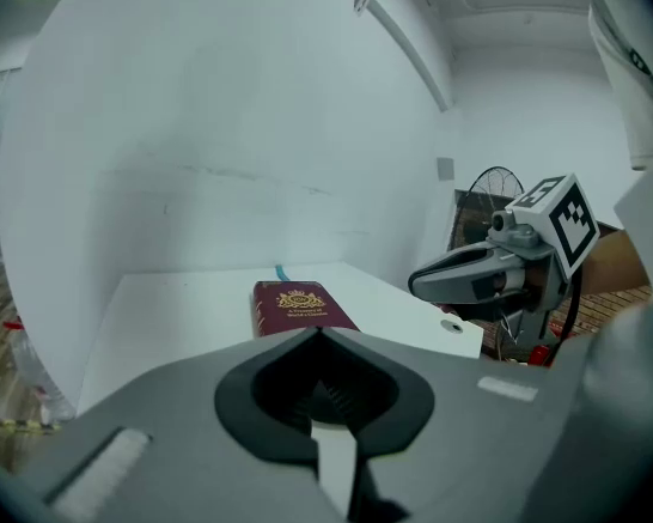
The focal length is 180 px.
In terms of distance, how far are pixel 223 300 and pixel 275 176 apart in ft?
1.242

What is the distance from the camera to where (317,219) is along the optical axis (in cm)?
65.8

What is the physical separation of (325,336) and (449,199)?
1801 mm

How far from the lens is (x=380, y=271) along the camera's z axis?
44.40 inches

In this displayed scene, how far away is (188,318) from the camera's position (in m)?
0.278

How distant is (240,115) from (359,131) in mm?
490

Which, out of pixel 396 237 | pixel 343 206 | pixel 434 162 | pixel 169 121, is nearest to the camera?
pixel 169 121

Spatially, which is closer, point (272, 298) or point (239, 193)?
point (272, 298)

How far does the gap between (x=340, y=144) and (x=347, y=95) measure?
0.215 m

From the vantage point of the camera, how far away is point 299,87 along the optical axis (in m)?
0.421

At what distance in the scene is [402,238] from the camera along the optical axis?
1.201m

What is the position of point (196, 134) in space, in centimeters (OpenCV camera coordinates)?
(-31.5, -30.5, 31.3)

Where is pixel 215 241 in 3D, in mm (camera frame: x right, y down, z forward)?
(-305, -52, 444)

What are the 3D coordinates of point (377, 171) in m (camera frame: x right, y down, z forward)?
(0.252, -0.431, 0.798)

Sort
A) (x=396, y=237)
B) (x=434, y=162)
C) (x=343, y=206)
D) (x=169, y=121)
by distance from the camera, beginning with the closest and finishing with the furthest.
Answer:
(x=169, y=121) → (x=343, y=206) → (x=396, y=237) → (x=434, y=162)

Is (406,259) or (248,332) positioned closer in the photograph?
(248,332)

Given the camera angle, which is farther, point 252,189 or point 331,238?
point 331,238

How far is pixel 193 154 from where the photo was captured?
1.078 feet

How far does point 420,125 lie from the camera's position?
3.134 ft

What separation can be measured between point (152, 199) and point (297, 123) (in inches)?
18.39

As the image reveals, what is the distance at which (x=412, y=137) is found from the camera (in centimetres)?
92.6

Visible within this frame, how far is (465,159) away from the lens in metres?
1.224

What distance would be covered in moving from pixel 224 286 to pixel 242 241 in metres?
0.150
